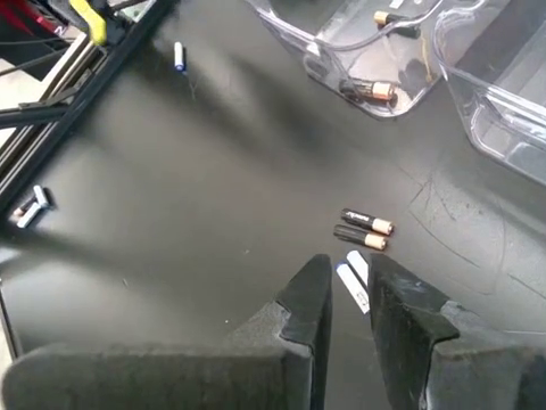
### Check whether the distance from the camera to the point at <516, 262> exceeds 10 cm. (Y/N)
Y

### Can you tell how far the point at <100, 80> is from the camera?
56.6 cm

### Estimate depth: the point at <242, 115>.
40.7 cm

### Is it more than 50 cm from the camera to the point at <350, 105>? (Y/N)
N

### How far is it from the point at <516, 262> over to the point at <303, 212>?
17.2 cm

